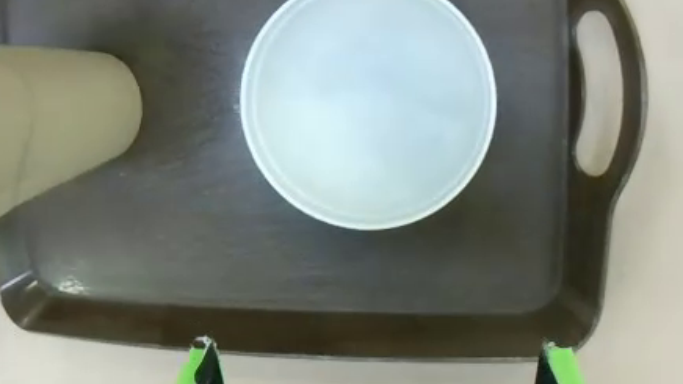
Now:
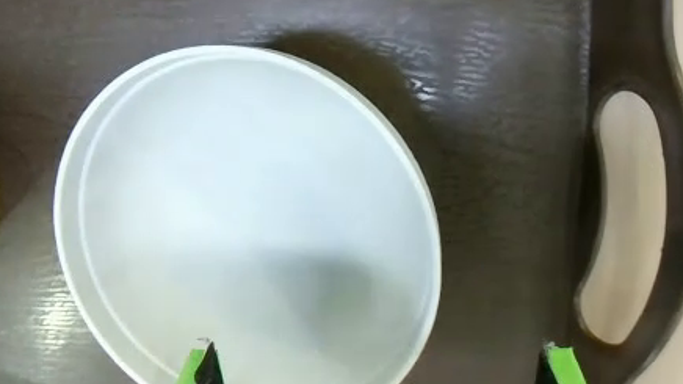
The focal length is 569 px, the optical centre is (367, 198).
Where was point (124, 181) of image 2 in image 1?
[277, 69]
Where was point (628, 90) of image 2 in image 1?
[593, 9]
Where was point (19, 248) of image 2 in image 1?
[152, 154]
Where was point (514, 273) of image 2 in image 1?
[529, 139]
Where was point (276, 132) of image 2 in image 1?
[373, 45]
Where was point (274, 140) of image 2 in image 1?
[372, 50]
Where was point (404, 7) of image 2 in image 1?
out of view
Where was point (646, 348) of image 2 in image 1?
[622, 173]
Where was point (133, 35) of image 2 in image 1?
out of view
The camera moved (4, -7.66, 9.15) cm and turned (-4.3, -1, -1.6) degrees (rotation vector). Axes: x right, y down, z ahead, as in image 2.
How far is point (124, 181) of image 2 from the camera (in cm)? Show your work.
In image 1: (277, 69)
Lens distortion: too large to triangulate
Depth ≈ 16.8 cm
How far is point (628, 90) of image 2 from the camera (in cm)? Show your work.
In image 1: (593, 9)
Lens distortion: too large to triangulate
Depth ≈ 15.8 cm
